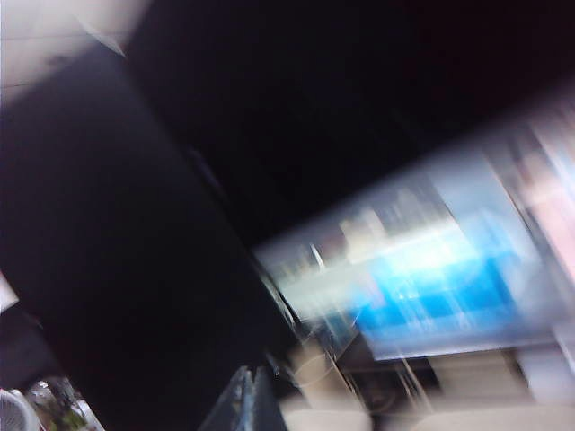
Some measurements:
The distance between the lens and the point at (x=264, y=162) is 56.0 cm.
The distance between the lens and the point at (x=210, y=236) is 64.4 cm.
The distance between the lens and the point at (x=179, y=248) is 64.9 cm.
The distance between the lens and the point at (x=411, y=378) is 48.0 cm.
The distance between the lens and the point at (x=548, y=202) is 42.2 cm.
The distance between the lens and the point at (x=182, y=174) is 63.3 cm.
